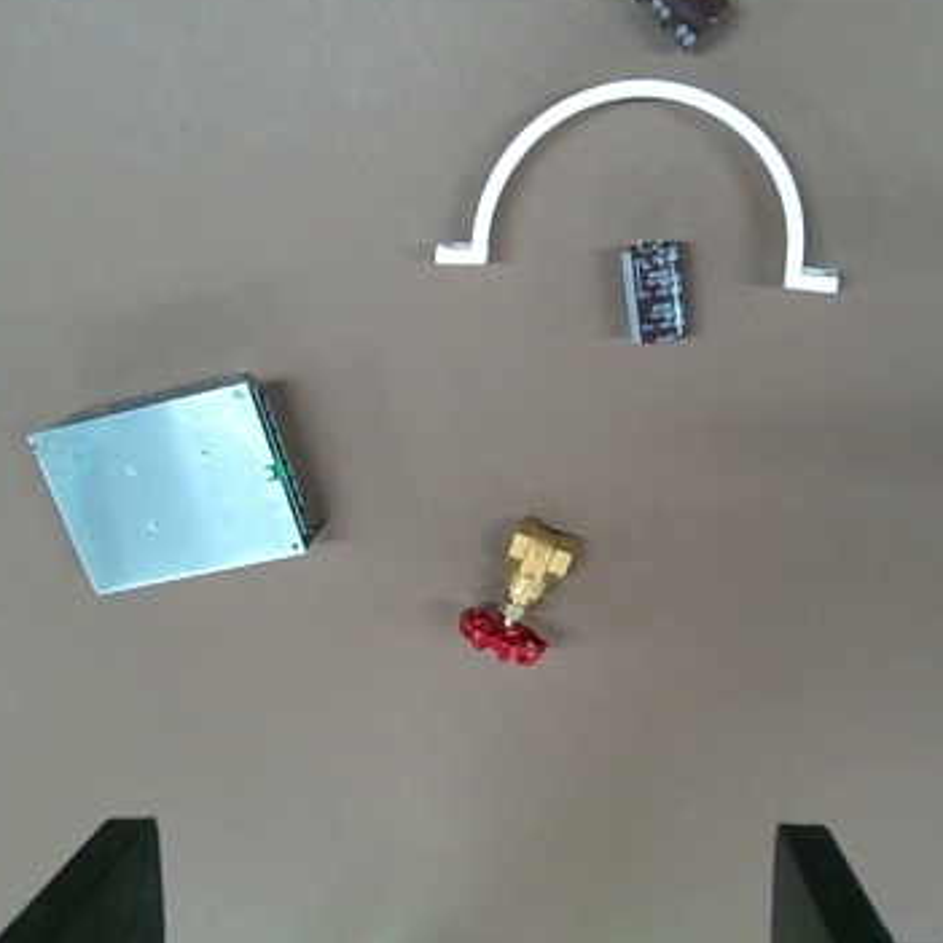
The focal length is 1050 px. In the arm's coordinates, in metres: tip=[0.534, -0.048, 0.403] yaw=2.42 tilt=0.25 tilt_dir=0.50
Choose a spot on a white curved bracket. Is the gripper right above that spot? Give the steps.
White curved bracket: pixel (616, 92)
Going straight down, the gripper lands at: (579, 357)
Offset right in the picture ~ 0.019 m
Offset up in the picture ~ 0.131 m
Picture right, in the arm's axes = (cos(yaw), sin(yaw)) = (cos(2.42), sin(2.42)) = (-0.751, 0.661)
Picture up, in the arm's axes = (-sin(yaw), cos(yaw)) = (-0.661, -0.751)
Move = offset right * picture right + offset up * picture up = 0.019 * (-0.751, 0.661) + 0.131 * (-0.661, -0.751) = (-0.101, -0.086) m
New position = tip + move = (0.534, -0.048) + (-0.101, -0.086) = (0.433, -0.134) m
Distance to move = sqrt((-0.101)**2 + (-0.086)**2) = 0.133 m
Lined up (within 0.02 m)? 0.133 >= 0.02, so no
